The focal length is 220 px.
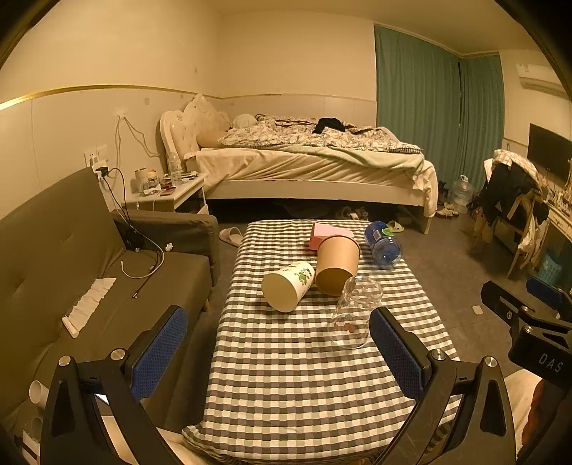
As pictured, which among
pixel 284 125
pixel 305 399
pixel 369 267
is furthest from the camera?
pixel 284 125

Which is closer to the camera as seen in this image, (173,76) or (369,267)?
(369,267)

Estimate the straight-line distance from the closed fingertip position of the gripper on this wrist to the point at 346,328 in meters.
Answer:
0.202

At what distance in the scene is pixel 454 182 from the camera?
2085 mm

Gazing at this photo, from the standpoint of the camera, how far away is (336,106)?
2389 millimetres

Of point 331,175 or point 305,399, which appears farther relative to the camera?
point 331,175

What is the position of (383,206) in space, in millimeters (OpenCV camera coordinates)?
(955, -350, 1805)

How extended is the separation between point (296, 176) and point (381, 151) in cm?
67.0

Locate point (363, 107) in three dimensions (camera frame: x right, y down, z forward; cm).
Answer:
(114.6, -183.5, 236.0)

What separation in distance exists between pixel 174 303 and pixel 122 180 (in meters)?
0.888

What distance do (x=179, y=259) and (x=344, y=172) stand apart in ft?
3.905

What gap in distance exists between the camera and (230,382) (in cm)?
25.2

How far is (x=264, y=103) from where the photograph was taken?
2.432 metres

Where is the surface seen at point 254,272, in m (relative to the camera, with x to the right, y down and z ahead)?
(-0.049, 0.055, 0.452)

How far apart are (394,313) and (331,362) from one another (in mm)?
156

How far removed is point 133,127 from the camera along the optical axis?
100.6cm

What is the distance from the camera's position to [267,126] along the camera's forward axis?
5.419ft

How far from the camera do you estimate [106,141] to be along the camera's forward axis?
81.5 cm

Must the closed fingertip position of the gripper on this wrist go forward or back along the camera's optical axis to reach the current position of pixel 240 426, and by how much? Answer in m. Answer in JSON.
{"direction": "forward", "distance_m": 0.066}

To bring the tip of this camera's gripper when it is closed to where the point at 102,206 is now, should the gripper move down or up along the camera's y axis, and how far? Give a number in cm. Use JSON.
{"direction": "up", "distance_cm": 20.9}

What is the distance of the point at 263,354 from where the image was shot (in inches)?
11.53

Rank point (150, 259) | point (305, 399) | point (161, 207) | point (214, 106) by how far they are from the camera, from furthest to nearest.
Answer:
1. point (214, 106)
2. point (161, 207)
3. point (150, 259)
4. point (305, 399)

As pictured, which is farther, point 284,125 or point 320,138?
point 284,125

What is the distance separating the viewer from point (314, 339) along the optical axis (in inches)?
12.41

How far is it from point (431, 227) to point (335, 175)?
1.125 m

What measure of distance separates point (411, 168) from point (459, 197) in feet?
4.661

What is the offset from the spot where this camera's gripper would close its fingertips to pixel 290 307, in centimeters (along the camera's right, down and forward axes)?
(2.1, 6.5, 21.3)
